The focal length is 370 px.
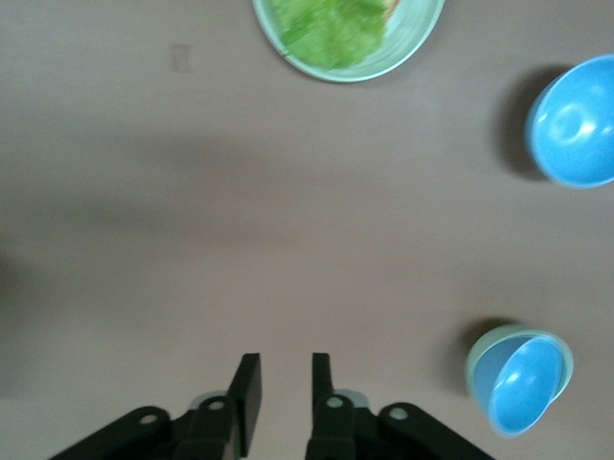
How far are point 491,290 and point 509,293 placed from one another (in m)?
0.03

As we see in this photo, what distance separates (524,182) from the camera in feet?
1.53

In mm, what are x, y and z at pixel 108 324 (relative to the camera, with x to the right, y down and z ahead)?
(-286, 128, 524)

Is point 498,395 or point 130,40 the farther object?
point 498,395

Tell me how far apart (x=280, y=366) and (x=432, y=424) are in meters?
0.47

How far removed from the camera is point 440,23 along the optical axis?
41.2cm

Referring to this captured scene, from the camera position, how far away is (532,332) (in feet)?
1.56

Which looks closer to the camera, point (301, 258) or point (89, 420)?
point (301, 258)

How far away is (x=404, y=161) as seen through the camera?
0.46m

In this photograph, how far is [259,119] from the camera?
44.1 centimetres

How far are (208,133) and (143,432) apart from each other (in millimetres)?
393

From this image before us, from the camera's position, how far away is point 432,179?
0.46 meters

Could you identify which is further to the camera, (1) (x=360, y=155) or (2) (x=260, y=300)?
(2) (x=260, y=300)

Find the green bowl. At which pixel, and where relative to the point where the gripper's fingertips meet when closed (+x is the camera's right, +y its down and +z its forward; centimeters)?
(476, 356), offset (22.8, 9.9, 32.0)

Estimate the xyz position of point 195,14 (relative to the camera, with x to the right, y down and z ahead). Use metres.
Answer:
(-0.127, -0.243, 0.408)

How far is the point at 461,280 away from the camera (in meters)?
0.51

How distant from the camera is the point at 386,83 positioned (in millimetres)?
430

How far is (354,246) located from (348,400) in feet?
1.23
